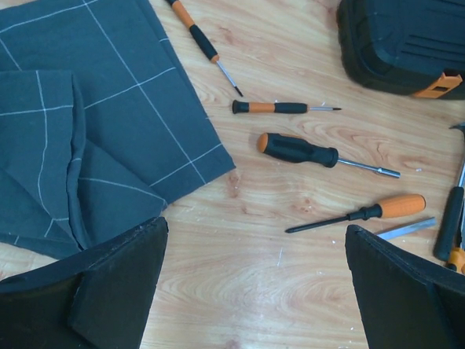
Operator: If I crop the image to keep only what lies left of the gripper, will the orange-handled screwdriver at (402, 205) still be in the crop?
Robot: no
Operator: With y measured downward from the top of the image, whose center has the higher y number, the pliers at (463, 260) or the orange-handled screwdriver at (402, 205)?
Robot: the pliers
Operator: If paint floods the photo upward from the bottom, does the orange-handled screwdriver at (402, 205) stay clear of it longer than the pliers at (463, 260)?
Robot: yes
